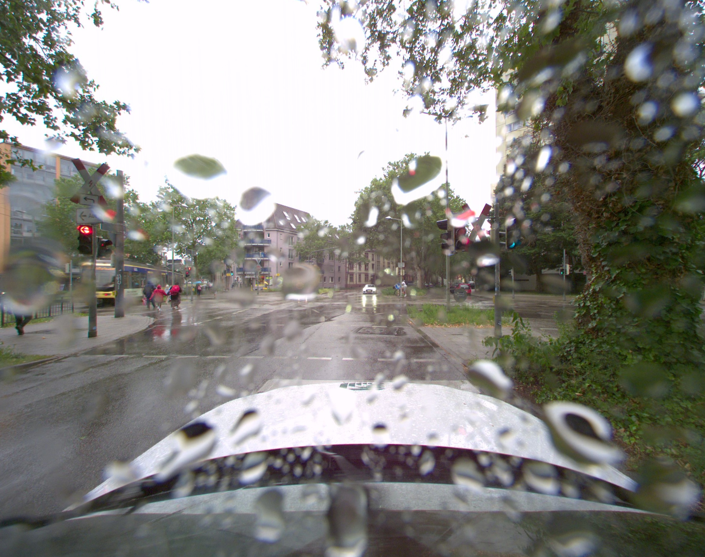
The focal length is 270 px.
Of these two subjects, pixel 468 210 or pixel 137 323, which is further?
pixel 137 323

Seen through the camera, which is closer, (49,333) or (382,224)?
(49,333)

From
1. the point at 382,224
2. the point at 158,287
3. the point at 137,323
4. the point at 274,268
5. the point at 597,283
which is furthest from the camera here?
the point at 274,268

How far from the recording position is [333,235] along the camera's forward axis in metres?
56.0

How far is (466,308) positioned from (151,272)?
27.1 metres

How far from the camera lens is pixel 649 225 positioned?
2265cm

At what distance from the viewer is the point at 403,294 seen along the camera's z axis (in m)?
27.0

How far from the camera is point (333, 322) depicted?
31.8ft

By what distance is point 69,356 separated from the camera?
5.99 metres

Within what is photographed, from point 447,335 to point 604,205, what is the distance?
31.1 metres

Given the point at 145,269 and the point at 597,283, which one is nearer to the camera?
the point at 145,269

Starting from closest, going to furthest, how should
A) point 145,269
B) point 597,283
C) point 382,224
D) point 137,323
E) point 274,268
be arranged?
point 137,323
point 145,269
point 382,224
point 597,283
point 274,268

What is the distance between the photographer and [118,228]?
8.25m

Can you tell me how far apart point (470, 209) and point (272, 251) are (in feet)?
166

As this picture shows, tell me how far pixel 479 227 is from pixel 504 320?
418cm

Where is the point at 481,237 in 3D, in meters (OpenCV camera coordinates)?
(3.37, -1.05, 6.97)

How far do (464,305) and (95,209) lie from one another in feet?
43.0

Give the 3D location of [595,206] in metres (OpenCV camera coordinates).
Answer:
(24.83, -7.22, 27.11)

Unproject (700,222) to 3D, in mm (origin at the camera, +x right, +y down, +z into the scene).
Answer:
(28267, -4447, 21337)

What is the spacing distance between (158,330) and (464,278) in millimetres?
15816

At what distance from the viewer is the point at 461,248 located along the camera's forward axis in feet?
22.9

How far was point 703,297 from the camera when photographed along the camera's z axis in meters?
20.3

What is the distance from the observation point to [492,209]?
267 inches
